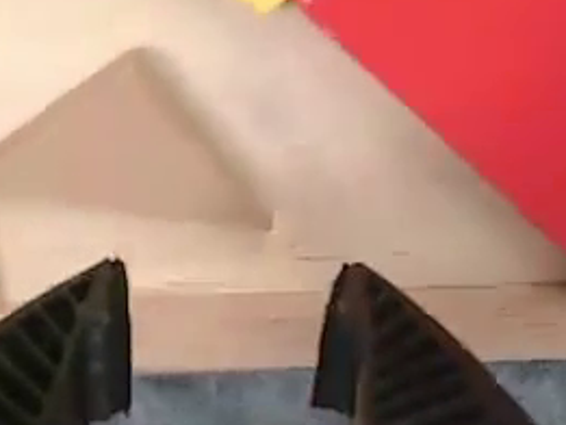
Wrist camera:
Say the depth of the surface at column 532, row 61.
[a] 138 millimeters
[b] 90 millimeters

a

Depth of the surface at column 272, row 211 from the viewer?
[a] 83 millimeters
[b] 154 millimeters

b

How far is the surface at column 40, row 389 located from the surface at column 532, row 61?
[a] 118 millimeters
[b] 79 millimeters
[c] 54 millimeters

b

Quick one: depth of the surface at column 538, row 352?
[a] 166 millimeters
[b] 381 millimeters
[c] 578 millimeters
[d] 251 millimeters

a

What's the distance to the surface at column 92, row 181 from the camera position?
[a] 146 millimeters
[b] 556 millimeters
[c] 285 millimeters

a

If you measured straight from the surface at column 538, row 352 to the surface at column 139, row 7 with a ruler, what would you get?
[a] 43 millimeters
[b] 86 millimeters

b

